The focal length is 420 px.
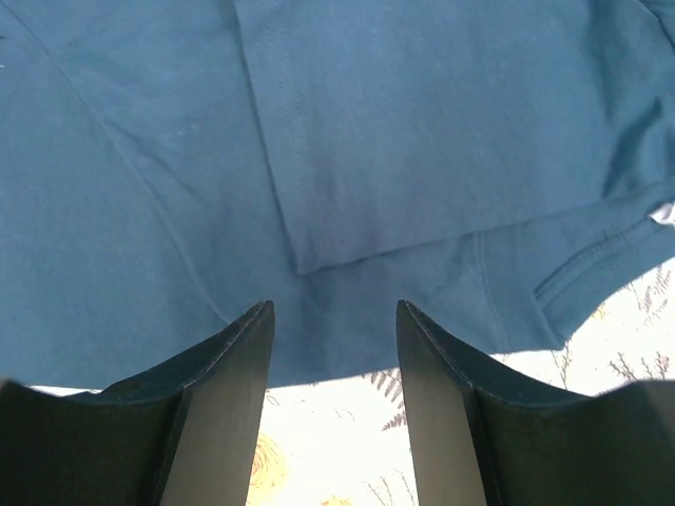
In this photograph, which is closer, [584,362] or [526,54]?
[526,54]

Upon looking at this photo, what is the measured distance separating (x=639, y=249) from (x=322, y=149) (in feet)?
0.562

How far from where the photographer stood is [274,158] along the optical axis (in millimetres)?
192

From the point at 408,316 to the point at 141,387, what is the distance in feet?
0.252

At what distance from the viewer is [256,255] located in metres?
0.197

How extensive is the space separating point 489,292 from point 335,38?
0.142m

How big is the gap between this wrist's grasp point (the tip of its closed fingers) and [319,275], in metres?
0.053

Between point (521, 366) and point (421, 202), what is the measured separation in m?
0.102

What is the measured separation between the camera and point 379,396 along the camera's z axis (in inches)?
8.39

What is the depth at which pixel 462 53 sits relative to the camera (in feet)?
0.628

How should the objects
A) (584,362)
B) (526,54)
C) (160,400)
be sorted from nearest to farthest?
(160,400), (526,54), (584,362)

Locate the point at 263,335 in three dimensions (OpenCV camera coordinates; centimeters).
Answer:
(-2.3, 2.4, 12.8)

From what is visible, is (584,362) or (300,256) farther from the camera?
(584,362)

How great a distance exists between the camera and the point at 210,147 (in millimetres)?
190

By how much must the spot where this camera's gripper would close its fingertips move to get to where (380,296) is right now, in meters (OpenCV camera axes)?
(0.022, 0.000, 0.055)

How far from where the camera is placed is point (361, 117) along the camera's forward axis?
0.193 m

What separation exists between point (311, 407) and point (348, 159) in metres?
0.125

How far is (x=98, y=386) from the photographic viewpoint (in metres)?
0.201

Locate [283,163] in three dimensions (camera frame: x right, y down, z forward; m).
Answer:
(-0.025, -0.044, 0.193)

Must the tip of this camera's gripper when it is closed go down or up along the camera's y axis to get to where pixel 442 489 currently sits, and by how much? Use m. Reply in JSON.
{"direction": "down", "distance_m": 0.029}

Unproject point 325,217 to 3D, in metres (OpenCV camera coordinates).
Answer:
(-0.006, -0.019, 0.197)

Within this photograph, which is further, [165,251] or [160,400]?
[165,251]

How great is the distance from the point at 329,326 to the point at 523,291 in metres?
0.100

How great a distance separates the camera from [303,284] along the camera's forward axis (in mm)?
200

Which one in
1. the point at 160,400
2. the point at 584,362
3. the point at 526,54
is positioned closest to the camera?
the point at 160,400

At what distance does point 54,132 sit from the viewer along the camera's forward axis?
18.6 cm

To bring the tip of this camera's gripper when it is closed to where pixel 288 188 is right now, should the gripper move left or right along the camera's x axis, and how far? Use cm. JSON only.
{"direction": "left", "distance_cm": 2.2}
